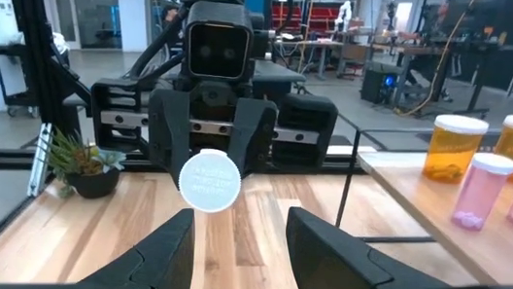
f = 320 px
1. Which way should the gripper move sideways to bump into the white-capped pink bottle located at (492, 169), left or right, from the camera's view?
Right
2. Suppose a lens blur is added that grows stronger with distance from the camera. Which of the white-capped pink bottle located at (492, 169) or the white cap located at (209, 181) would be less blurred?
The white cap
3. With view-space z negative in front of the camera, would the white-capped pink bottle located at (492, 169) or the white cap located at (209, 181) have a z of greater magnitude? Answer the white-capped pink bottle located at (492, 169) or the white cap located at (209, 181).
The white-capped pink bottle
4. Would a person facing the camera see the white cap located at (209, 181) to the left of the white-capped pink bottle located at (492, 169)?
No
